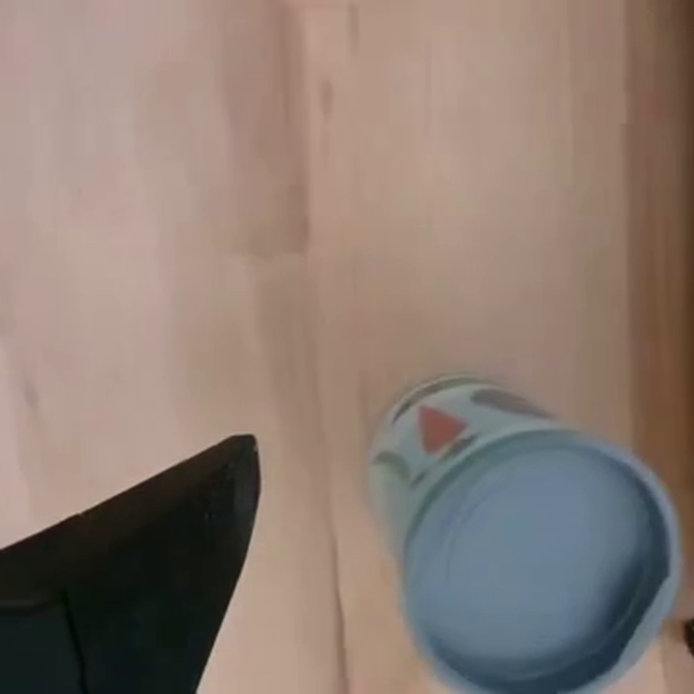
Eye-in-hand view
Gripper pointing at the vegetable can seen at [529, 525] with under 4.9 centimetres of offset from its axis?
Answer: Yes
From the fingertips, how far forward (along the gripper axis) is the vegetable can seen at [529, 525]? [cm] Just the number.
Answer: 1.8
